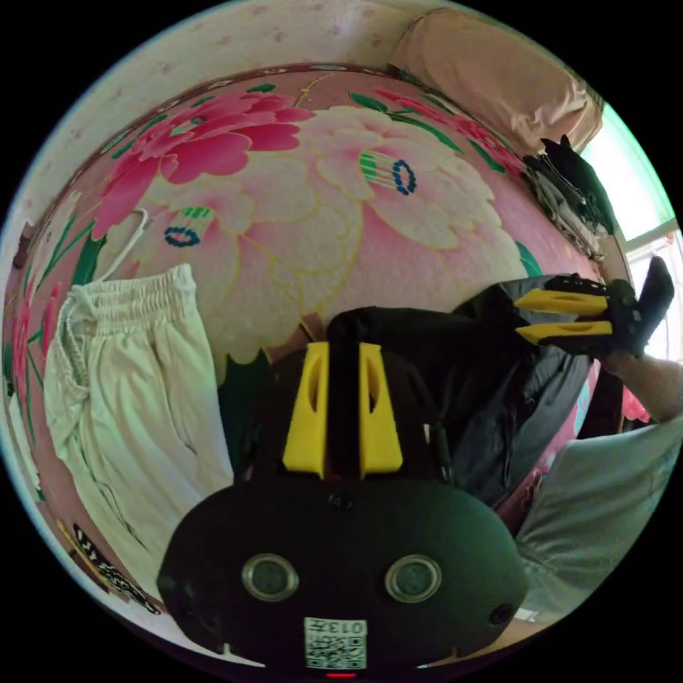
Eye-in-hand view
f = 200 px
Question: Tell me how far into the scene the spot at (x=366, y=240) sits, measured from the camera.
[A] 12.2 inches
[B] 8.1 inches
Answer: B

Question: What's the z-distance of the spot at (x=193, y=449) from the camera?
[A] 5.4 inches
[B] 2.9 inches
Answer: A

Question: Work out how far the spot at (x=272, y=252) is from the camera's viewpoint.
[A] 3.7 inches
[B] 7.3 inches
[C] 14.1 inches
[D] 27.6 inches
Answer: B

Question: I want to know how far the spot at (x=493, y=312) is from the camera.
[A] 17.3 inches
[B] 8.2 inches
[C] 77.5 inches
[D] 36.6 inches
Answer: B

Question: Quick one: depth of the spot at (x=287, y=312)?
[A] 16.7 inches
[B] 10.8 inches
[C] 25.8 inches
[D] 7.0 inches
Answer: D

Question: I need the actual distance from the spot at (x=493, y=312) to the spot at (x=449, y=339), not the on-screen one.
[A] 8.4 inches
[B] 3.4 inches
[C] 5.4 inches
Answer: B

